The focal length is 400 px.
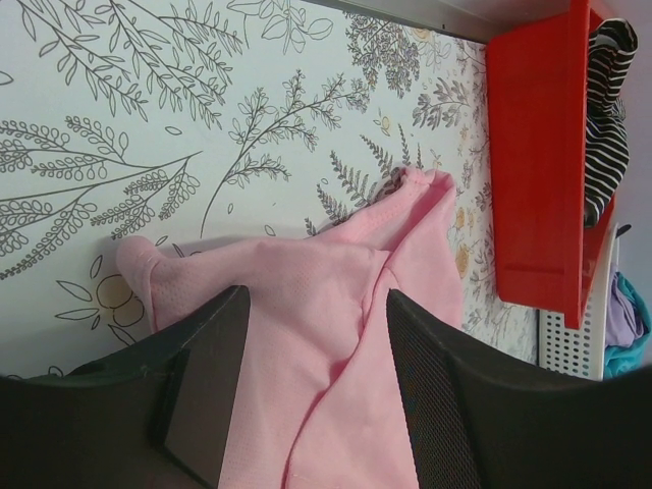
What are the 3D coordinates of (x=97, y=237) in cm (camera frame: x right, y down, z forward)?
(-6.4, -0.3, 11.4)

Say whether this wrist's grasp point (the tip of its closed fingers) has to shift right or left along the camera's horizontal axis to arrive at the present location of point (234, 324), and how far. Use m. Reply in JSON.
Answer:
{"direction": "left", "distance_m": 0.025}

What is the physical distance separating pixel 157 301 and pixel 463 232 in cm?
27.8

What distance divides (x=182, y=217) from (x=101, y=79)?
47 mm

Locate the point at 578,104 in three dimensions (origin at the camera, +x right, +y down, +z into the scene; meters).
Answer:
(0.206, -0.114, 0.313)

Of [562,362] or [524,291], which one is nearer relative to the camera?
[524,291]

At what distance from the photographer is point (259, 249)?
0.15 metres

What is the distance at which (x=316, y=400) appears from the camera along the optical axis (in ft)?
0.61

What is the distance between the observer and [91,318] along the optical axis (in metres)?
0.11

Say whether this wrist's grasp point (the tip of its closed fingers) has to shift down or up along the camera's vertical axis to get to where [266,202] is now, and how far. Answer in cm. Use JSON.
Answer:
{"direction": "up", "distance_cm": 3.7}

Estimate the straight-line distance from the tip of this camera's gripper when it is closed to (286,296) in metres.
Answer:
0.02

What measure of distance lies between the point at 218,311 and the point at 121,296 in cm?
3.3

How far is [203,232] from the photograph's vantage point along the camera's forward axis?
141mm

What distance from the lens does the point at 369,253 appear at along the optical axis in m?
0.21

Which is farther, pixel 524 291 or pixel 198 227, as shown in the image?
pixel 524 291

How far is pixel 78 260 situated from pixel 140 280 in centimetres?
1.7

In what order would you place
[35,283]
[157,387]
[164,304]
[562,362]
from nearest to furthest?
[157,387], [35,283], [164,304], [562,362]

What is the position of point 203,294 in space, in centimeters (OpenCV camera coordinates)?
(-3.9, 1.6, 13.5)

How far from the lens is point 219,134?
5.69 inches

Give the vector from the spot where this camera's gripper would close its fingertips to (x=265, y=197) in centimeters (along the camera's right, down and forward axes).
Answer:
(-2.0, -3.9, 1.4)

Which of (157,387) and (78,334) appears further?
(78,334)

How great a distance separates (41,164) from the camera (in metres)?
0.10

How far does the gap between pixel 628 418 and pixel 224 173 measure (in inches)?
5.29

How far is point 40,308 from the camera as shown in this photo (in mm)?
104

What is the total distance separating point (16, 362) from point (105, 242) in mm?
37

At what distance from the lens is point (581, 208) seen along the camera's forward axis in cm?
33.6

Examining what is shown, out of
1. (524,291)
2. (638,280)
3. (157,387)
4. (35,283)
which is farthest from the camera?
(638,280)
